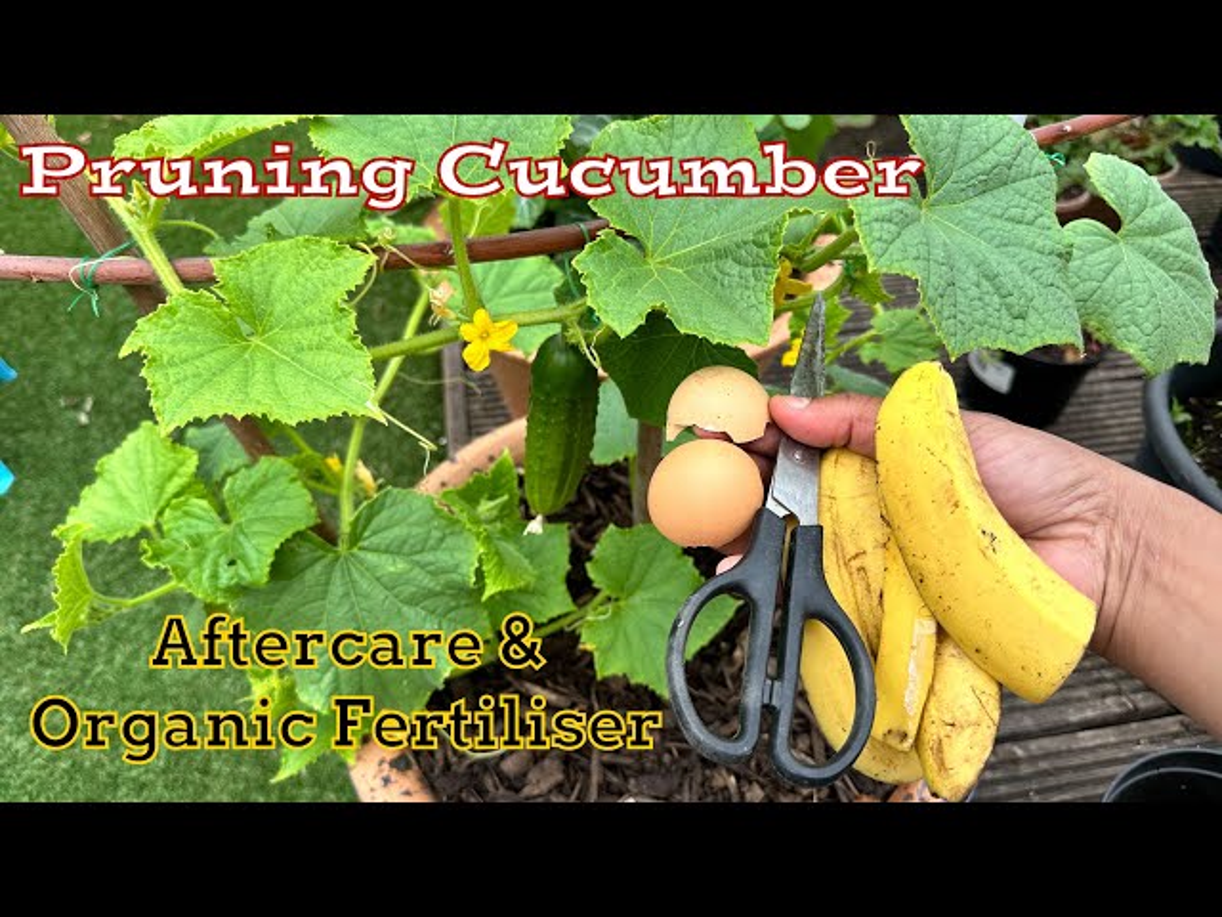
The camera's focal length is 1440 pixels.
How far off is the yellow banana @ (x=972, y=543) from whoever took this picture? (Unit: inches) About 25.5 inches from the camera.
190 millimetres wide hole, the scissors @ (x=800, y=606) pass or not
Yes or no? yes
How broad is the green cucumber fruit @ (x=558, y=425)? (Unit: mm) Best guess: 34 millimetres.
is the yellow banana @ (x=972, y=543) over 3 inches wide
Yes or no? no
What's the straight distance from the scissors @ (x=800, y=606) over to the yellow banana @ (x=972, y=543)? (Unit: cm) Best guess: 8.6 centimetres.
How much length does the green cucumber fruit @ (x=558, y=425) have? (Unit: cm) I make the green cucumber fruit @ (x=558, y=425) about 9.4 centimetres.
